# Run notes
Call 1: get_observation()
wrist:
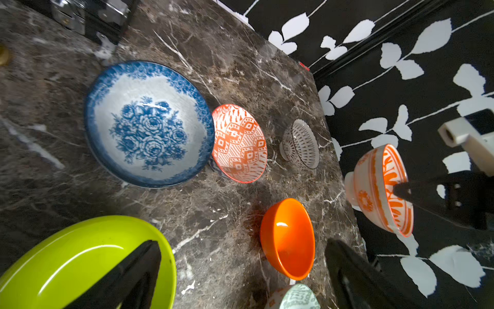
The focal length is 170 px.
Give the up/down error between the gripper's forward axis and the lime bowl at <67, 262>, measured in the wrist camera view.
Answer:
5.7 cm down
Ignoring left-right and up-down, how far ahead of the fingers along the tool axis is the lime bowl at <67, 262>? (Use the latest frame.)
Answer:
2.8 cm
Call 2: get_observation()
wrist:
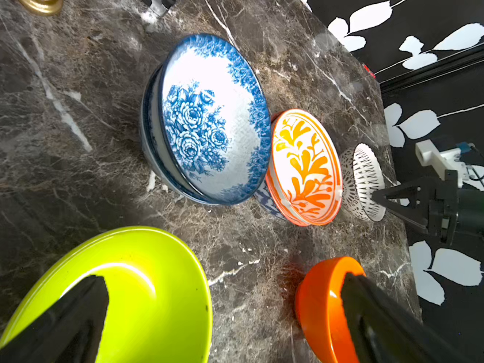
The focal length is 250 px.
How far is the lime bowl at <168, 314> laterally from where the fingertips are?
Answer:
4.0 cm to the left
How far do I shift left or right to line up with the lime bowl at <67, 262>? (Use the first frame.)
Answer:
14.8 cm to the left
